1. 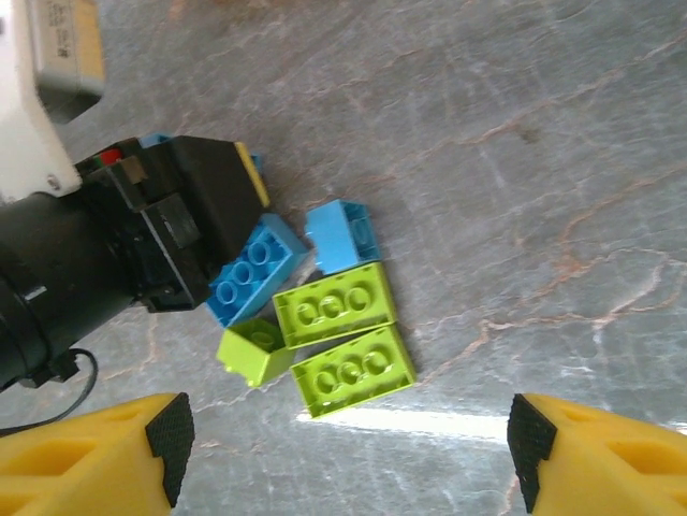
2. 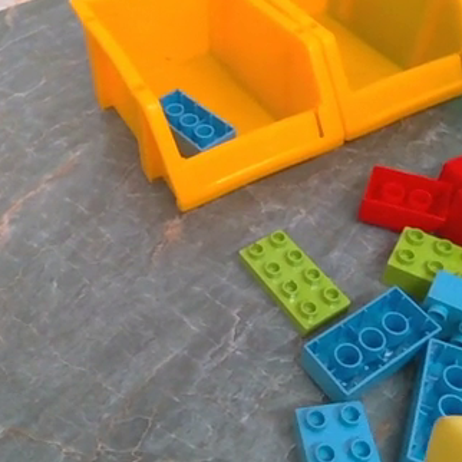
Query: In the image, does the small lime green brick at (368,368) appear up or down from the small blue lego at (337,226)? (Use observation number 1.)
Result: Down
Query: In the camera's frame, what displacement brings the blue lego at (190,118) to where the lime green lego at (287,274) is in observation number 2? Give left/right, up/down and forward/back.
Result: 5.3 centimeters to the right, 10.5 centimeters down, 7.3 centimeters back
